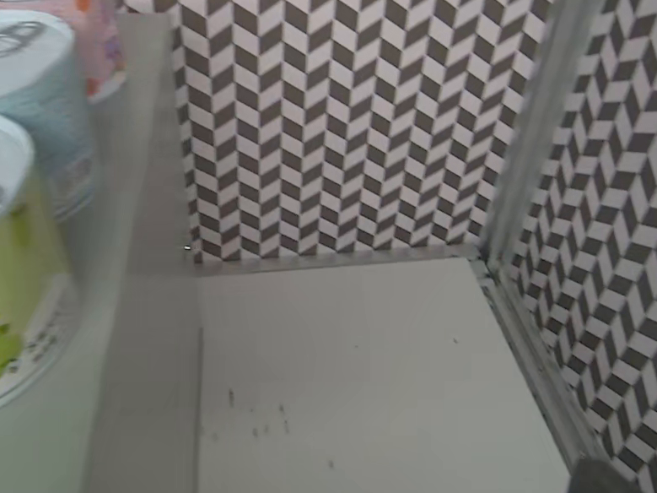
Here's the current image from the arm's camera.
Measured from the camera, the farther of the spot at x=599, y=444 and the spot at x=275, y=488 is the spot at x=599, y=444.
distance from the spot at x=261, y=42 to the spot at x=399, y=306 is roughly 12.3 in
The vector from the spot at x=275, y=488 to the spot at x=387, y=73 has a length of 15.0 in.
